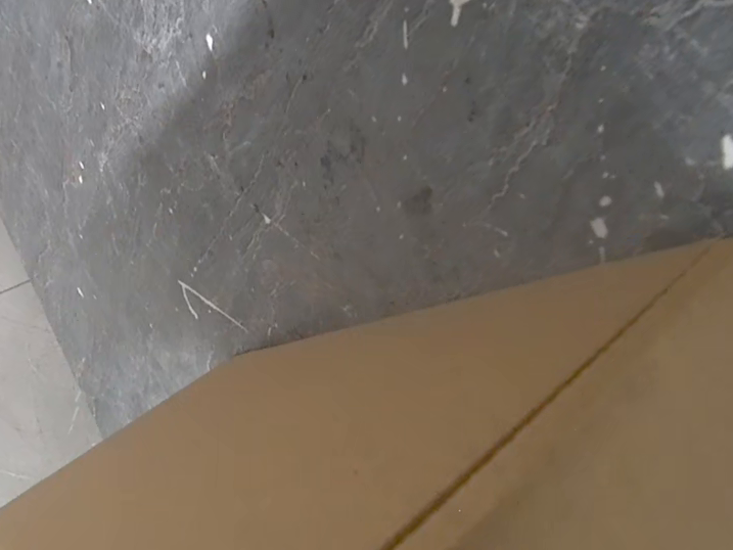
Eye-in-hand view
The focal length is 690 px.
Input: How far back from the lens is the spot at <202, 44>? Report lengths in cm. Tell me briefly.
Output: The camera sees the spot at <202, 44> at a depth of 30.9 cm.
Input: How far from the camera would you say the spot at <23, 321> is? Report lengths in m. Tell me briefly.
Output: Relative to the camera, the spot at <23, 321> sits at a depth of 0.733 m.
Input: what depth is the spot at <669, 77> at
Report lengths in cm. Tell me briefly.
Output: The spot at <669, 77> lies at roughly 18.4 cm from the camera.
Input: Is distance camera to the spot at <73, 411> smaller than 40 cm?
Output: Nope.
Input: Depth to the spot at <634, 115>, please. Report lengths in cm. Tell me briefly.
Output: The spot at <634, 115> lies at roughly 19.3 cm from the camera.
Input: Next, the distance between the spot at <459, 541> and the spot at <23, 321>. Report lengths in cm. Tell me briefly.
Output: The distance from the spot at <459, 541> to the spot at <23, 321> is 74.9 cm.
